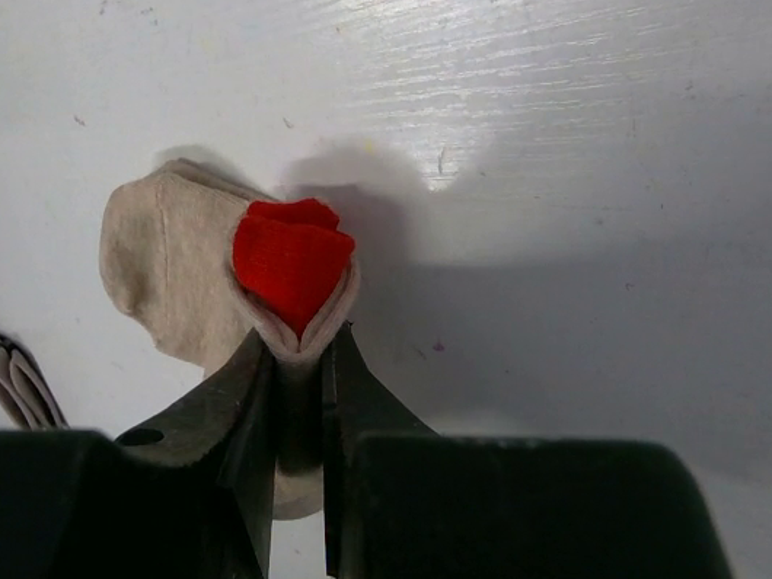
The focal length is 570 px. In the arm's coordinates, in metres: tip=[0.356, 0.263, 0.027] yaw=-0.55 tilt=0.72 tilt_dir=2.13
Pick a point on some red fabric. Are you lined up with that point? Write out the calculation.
Red fabric: at (292, 256)
Where the gripper would land if it went straight down: (342, 300)
Error right in the picture: about 0.006 m, ignoring height (the point only appears left of the landing spot because of the viewpoint)
Error up in the picture: about 0.031 m
Picture right, in the arm's axes = (cos(yaw), sin(yaw)) = (cos(-0.55), sin(-0.55)) = (0.853, -0.523)
Picture up, in the arm's axes = (-sin(yaw), cos(yaw)) = (0.523, 0.853)
Move = error right * picture right + error up * picture up = 0.006 * (0.853, -0.523) + 0.031 * (0.523, 0.853) = (0.021, 0.023) m
Target = tip + move = (0.356, 0.263) + (0.021, 0.023) = (0.377, 0.286) m
Distance to move = sqrt(0.021^2 + 0.023^2) = 0.031 m
Lined up (within 0.02 m)? 0.031 >= 0.02, so no
